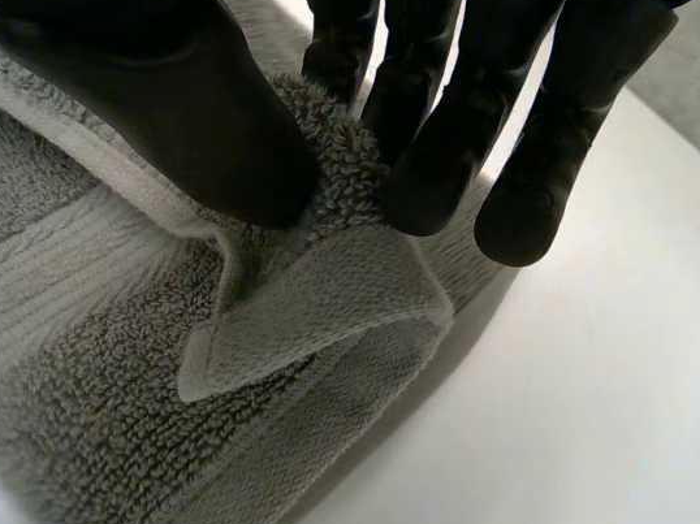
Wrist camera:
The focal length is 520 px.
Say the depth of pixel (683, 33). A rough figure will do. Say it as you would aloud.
Four hundred ninety millimetres.
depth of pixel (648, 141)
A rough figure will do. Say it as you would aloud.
Four hundred sixty-eight millimetres.
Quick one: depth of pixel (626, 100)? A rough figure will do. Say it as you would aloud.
Five hundred eight millimetres.
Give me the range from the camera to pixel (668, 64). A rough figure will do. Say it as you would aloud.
Five hundred eight millimetres.
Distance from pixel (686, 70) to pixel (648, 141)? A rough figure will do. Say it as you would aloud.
One hundred millimetres.
